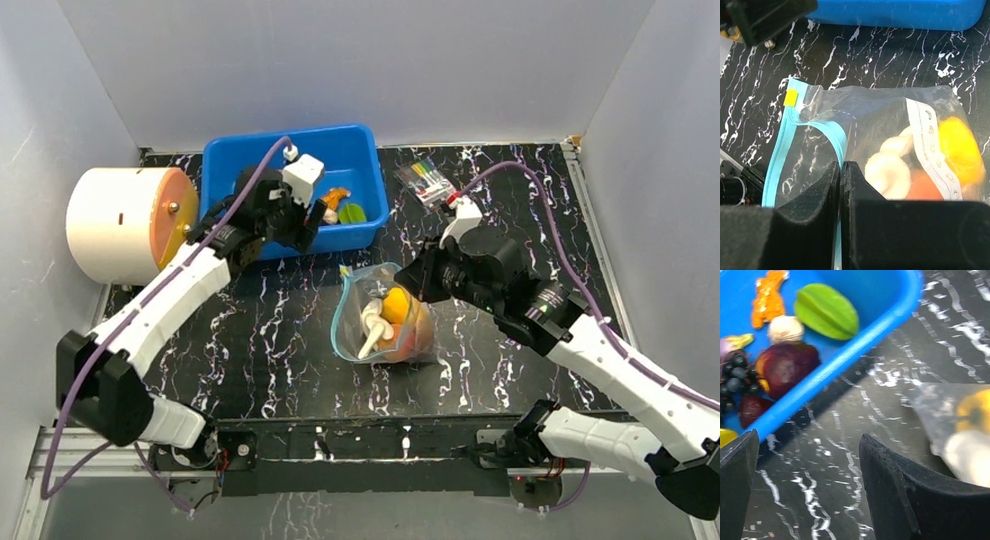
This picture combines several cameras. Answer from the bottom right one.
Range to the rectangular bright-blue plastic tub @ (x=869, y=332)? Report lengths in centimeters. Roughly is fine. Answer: 23 cm
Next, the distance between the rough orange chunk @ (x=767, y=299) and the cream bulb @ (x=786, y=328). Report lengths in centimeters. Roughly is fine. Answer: 7 cm
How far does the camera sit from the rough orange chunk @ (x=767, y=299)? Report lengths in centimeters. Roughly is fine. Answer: 34 cm
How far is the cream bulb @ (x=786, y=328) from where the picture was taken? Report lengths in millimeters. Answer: 309 mm
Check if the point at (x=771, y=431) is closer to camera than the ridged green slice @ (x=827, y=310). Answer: Yes
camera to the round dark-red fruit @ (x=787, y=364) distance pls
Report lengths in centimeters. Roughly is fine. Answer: 28 cm
